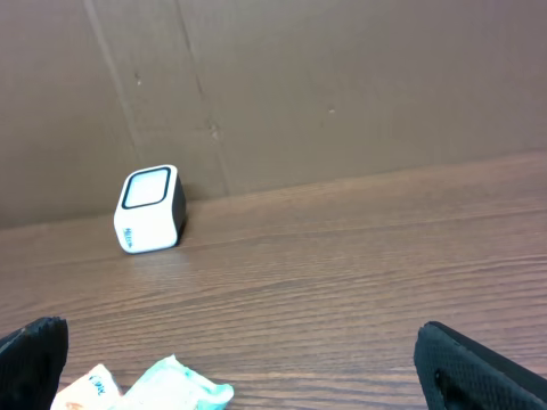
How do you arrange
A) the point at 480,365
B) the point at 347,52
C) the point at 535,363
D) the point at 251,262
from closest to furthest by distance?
the point at 480,365 < the point at 535,363 < the point at 251,262 < the point at 347,52

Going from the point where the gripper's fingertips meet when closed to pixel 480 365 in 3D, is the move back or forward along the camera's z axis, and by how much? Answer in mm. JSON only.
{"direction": "back", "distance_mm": 20}

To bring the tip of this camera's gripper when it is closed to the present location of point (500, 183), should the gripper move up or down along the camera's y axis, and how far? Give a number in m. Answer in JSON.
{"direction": "up", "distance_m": 0.062}

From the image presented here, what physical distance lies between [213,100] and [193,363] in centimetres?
40.6

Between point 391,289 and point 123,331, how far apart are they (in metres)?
0.280

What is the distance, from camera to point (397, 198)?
529mm

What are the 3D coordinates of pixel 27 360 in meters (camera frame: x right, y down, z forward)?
(-0.053, 0.034, 0.075)

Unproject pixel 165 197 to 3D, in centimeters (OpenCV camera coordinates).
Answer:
(-15.6, -1.1, 52.4)

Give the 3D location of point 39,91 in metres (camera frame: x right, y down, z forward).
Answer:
(-0.411, -0.199, 0.609)

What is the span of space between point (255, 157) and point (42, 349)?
55.4 centimetres

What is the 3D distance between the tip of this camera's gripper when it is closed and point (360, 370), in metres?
0.234

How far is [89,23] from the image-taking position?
21.69 inches

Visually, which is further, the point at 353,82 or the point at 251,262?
the point at 353,82

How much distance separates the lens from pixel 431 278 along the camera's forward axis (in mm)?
375

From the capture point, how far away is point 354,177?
0.621 meters

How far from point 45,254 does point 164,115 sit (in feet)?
1.019

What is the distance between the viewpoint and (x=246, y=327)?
0.358 metres

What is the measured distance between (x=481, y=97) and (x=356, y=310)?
1.273 ft

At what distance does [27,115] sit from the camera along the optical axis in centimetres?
63.2

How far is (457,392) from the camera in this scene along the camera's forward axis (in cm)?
8.3

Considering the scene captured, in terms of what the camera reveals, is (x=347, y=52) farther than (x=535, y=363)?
Yes

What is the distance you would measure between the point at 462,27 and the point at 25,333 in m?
0.596

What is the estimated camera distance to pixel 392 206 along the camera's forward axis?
51.2 cm

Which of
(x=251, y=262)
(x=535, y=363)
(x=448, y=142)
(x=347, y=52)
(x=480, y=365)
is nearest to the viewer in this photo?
(x=480, y=365)

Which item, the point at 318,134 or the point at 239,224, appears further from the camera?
the point at 318,134

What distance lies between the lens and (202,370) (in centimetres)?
32.1

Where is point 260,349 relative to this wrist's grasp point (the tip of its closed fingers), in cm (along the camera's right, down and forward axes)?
(-0.3, 9.4, 23.6)
